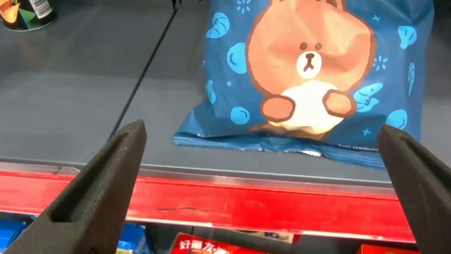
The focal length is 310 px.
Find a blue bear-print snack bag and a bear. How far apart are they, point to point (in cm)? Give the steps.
Blue bear-print snack bag: at (319, 35), depth ~ 17.2 cm
Bear: at (310, 52), depth ~ 17.5 cm
Difference across the image ~ 0.9 cm
Depth difference = 17.5 - 17.2 = 0.3 cm
Total distance = sqrt(difference across the image**2 + depth difference**2) = sqrt(0.9**2 + 0.3**2) = 0.9 cm
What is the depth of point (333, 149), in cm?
22.0
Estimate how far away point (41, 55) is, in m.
0.332
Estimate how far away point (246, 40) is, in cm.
17.8
